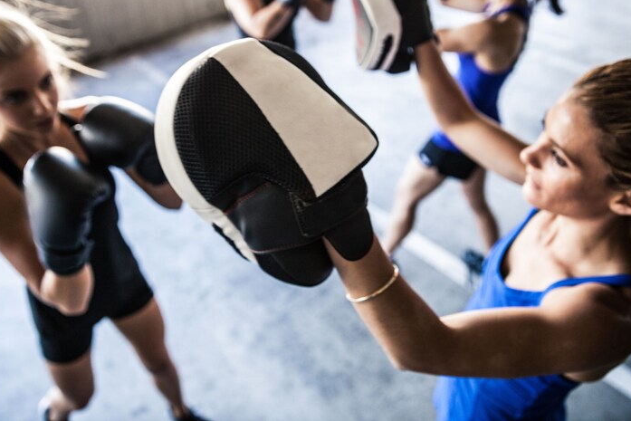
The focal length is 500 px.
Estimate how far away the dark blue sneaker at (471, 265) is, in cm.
258.4
